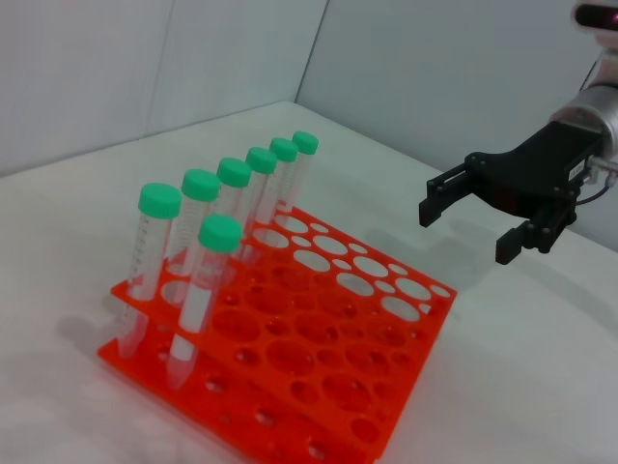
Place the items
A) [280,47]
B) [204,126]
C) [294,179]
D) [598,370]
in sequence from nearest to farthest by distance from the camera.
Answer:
1. [294,179]
2. [598,370]
3. [204,126]
4. [280,47]

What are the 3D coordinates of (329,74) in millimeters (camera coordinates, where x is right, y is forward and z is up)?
(43, 929, 252)

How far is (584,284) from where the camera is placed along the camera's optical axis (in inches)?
27.43

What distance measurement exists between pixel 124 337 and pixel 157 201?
0.094 m

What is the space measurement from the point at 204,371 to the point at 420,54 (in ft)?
2.161

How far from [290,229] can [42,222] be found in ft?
0.629

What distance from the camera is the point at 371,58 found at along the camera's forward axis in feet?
2.935

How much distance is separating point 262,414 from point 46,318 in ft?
0.478

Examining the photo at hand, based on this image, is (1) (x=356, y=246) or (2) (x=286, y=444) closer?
(2) (x=286, y=444)

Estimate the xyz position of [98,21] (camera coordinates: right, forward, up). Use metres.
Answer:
(-0.172, 0.499, 0.179)

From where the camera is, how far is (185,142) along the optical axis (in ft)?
2.201

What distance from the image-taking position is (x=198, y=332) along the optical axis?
31.5 cm

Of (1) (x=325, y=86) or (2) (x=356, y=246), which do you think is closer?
(2) (x=356, y=246)

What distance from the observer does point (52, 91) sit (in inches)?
19.46

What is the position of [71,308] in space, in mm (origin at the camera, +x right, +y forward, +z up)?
(-148, 381, -48)

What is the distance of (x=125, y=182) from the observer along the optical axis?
21.52 inches

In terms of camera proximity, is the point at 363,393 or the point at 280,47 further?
the point at 280,47

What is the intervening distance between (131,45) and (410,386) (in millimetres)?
406

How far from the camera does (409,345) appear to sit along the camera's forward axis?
377mm

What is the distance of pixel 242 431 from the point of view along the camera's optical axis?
0.330 m

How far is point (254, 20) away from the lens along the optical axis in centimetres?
72.6

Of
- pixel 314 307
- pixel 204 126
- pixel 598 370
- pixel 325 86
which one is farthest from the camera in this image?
pixel 325 86

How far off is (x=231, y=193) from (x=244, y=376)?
0.120 metres
